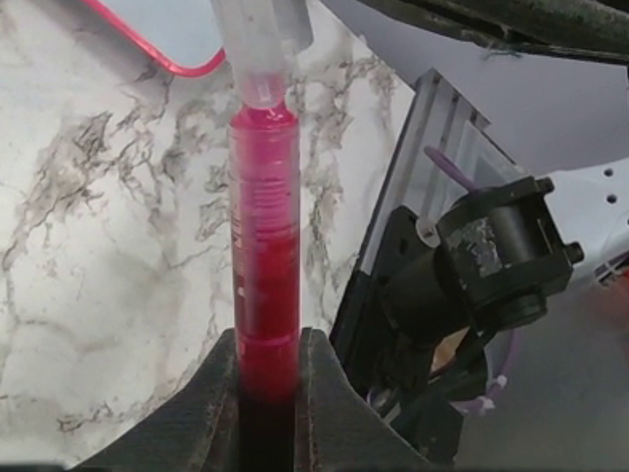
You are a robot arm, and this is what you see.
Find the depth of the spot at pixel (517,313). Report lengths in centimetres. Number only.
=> 43
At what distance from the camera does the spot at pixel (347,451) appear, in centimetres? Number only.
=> 8
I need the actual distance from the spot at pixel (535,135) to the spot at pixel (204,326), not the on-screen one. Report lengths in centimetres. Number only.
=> 48
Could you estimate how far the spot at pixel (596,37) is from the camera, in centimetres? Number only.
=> 11
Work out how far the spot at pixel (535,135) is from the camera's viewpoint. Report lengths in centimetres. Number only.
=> 76
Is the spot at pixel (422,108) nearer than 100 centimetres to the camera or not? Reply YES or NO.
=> YES.
